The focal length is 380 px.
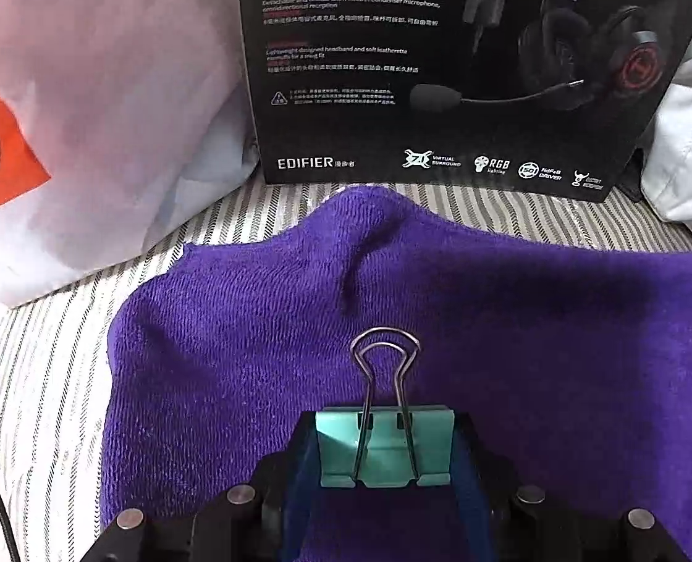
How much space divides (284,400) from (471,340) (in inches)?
2.89

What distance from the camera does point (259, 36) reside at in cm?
13.3

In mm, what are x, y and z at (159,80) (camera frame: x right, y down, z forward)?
(-73, -79, 120)

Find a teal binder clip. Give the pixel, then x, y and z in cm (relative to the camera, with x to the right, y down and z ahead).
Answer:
(385,447), at (1.1, 5.0, 10.6)

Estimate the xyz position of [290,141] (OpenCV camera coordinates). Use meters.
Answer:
(-0.029, -0.070, 0.181)

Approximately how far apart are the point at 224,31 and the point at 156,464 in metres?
0.169

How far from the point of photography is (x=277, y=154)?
0.612 feet

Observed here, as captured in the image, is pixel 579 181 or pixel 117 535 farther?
pixel 579 181

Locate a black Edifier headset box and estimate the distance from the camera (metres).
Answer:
(453, 52), 0.138 metres

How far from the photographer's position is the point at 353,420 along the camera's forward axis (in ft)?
0.351

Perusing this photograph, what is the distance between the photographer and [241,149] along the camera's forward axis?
187 mm

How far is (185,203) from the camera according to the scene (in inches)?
6.87

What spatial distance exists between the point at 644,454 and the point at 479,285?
104 mm

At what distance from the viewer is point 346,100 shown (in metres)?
0.161

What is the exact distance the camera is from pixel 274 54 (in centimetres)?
14.1

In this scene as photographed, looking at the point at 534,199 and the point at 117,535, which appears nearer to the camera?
the point at 117,535

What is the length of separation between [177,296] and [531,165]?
0.607 ft

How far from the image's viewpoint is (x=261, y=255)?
132 mm

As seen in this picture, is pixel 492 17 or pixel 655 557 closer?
pixel 655 557

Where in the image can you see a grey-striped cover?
[39,391]
